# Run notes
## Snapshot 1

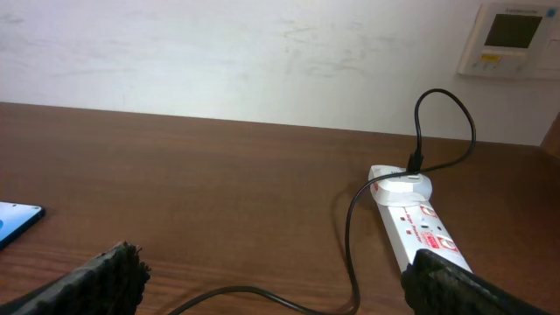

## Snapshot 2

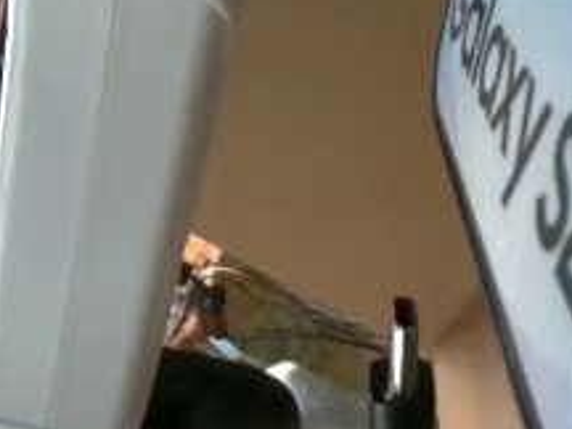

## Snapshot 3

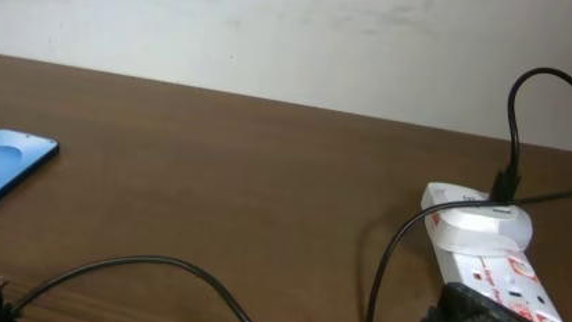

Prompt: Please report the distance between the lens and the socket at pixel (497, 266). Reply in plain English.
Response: The camera is separated from the socket at pixel (497, 266) by 366 mm.

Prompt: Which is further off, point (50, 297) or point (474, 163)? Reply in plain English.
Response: Out of point (50, 297) and point (474, 163), the one further from the camera is point (474, 163).

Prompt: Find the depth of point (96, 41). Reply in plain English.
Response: Point (96, 41) appears at a camera distance of 601 mm.

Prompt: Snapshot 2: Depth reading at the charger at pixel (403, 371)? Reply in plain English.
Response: From the look of it, the charger at pixel (403, 371) is 89 mm from the camera.

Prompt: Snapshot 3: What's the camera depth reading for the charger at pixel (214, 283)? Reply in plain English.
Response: The depth of the charger at pixel (214, 283) is 325 mm.

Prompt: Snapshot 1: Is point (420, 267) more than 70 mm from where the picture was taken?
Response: Yep.

